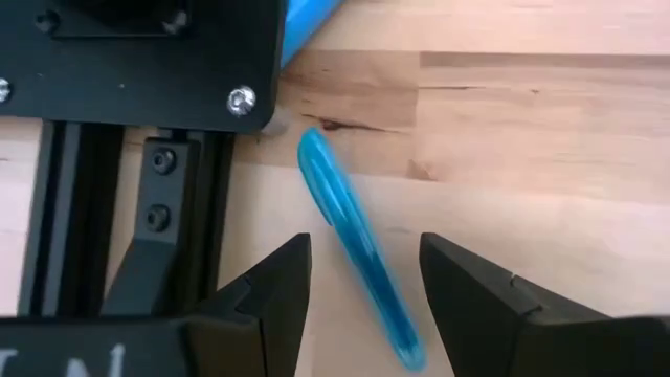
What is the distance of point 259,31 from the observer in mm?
110

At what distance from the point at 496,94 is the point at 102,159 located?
0.524 feet

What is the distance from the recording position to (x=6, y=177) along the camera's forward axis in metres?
0.161

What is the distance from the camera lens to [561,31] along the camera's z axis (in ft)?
0.372

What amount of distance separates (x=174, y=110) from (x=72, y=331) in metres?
0.098

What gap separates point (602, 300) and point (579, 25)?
0.299 feet

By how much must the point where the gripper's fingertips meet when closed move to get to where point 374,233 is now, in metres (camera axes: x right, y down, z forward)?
(0.003, -0.004, 0.017)

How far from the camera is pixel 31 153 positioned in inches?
6.31

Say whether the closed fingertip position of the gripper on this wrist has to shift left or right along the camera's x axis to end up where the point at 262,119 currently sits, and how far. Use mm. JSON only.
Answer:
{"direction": "left", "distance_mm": 35}

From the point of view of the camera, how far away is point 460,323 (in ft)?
0.261

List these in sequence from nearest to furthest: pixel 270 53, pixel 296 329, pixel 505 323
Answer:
pixel 505 323 < pixel 296 329 < pixel 270 53

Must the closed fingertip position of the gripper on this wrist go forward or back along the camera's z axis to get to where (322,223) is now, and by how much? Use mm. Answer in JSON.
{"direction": "forward", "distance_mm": 21}

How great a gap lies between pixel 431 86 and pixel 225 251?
103 millimetres

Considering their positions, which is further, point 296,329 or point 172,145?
point 172,145

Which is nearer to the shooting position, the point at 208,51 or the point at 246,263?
the point at 208,51

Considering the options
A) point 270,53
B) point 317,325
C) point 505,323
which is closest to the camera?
point 505,323

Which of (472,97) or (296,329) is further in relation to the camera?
(472,97)

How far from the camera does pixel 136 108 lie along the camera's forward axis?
120mm

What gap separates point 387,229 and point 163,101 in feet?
0.302

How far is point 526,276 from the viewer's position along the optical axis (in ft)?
0.376

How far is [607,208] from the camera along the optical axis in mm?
109

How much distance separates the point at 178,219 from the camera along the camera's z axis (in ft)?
0.383

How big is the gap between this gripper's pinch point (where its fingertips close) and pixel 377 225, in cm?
1.8

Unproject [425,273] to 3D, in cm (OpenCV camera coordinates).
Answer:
(2.6, 2.5, 10.1)

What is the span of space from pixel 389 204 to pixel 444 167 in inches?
0.93

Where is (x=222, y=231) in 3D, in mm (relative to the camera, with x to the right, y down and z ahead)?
(-48, 17, 139)

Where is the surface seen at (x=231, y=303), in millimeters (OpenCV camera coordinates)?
(-20, 21, 62)
